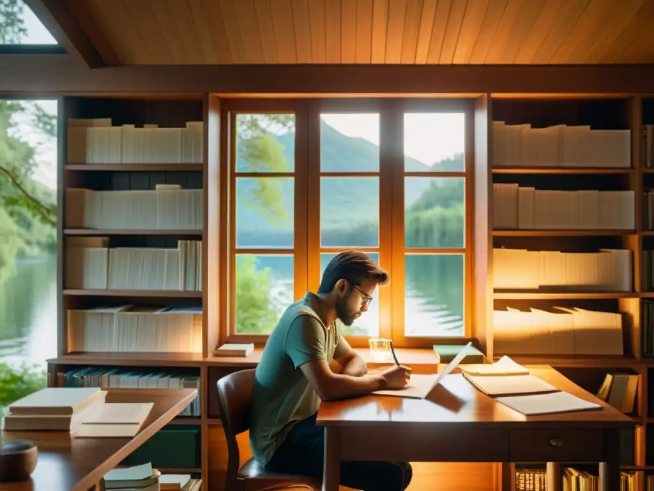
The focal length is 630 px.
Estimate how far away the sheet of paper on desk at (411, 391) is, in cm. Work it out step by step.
Edge pixels: (372, 393), (437, 375)
Real size ~ 29.9 cm
Size in the image = sqrt((437 - 372)**2 + (393 - 375)**2) = 67 px
Distance from the camera = focal length * real size / size in the image = 630 * 29.9 / 67 = 281.1 cm
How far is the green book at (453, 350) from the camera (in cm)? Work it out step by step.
Edge pixels: (434, 353), (483, 353)
Real size ~ 27.6 cm
Size in the image = 483 - 434 = 49 px
Distance from the camera = focal length * real size / size in the image = 630 * 27.6 / 49 = 354.9 cm
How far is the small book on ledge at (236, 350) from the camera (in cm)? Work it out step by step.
Edge pixels: (215, 350), (254, 350)
Real size ~ 22.8 cm
Size in the image = 254 - 215 = 39 px
Distance from the camera = focal length * real size / size in the image = 630 * 22.8 / 39 = 368.3 cm
